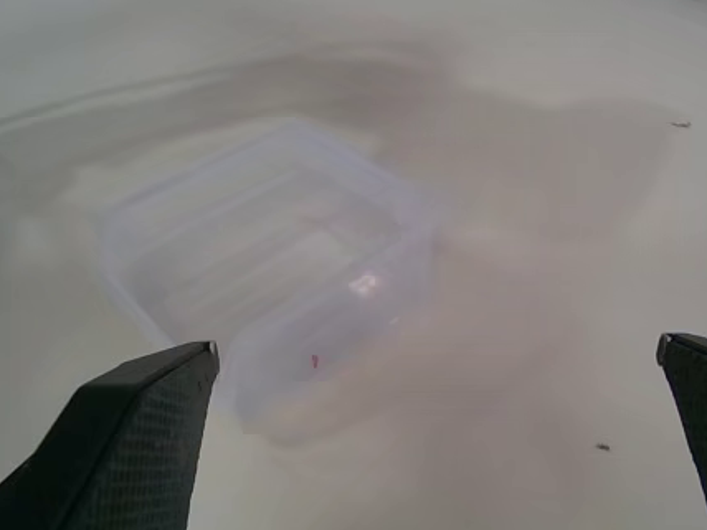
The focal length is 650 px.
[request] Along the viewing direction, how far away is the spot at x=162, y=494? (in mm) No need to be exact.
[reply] 78
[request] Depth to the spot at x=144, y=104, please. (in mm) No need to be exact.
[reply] 417
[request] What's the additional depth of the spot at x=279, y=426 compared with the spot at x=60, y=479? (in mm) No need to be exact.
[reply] 166
